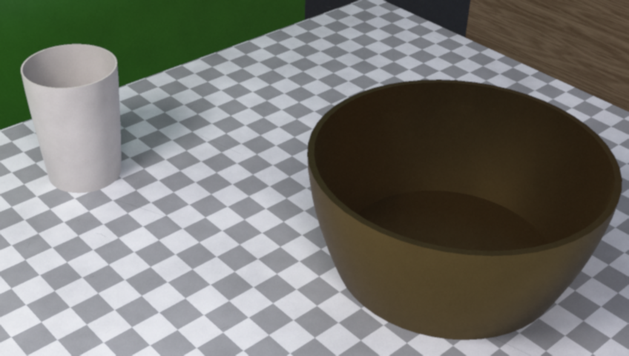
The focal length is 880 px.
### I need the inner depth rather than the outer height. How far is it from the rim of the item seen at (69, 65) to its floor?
About 0.098 m

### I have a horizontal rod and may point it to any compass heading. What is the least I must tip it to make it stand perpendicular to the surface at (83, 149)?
About 4°

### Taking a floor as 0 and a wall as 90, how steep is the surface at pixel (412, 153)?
About 73°

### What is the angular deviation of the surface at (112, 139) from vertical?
About 4°

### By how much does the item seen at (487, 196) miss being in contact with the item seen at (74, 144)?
About 0.166 m

